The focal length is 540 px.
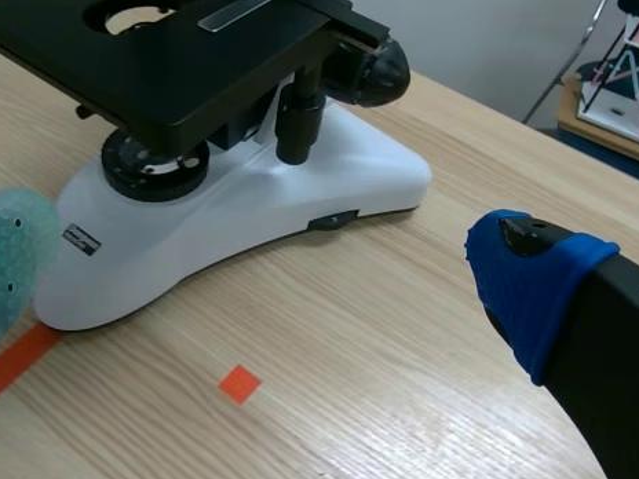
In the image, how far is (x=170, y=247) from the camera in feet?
1.052

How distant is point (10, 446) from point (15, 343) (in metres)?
0.062

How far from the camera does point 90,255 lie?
30.7cm

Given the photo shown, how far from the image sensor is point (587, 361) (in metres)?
0.089

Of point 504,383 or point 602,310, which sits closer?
point 602,310

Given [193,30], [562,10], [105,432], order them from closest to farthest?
1. [193,30]
2. [105,432]
3. [562,10]

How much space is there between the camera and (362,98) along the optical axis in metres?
0.349

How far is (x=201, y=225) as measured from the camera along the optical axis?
0.330m

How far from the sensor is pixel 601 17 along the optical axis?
1.314 m

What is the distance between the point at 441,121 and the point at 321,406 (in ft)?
1.062

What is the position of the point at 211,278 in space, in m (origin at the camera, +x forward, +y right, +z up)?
(0.378, -0.076, -0.027)

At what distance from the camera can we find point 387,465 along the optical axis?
32.2 cm

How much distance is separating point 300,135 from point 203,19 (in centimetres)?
10.0

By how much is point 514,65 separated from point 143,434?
1.442 metres

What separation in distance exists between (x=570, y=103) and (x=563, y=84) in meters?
0.079

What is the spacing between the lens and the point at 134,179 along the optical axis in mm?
310

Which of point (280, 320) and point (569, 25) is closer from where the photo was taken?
point (280, 320)

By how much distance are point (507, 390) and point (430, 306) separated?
0.248 ft

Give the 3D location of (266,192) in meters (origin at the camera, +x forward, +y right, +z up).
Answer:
(0.359, -0.036, 0.032)

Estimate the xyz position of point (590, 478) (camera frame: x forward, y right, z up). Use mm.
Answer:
(341, 167, -147)

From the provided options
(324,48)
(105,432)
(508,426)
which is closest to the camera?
(324,48)

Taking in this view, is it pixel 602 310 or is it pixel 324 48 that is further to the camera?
pixel 324 48

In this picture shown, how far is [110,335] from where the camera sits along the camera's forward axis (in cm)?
33.9
